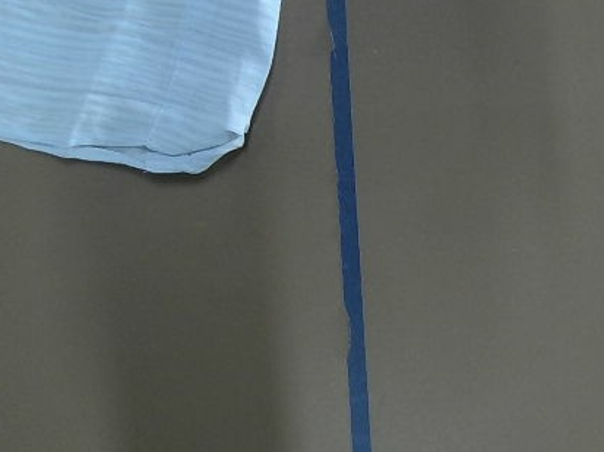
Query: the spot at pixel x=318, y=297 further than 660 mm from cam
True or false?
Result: false
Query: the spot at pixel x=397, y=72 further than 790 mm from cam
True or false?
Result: false
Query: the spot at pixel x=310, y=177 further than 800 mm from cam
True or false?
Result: false
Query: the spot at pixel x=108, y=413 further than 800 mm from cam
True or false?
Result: false
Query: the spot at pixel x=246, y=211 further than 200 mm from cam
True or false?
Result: true
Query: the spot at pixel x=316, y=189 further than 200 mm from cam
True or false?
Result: true
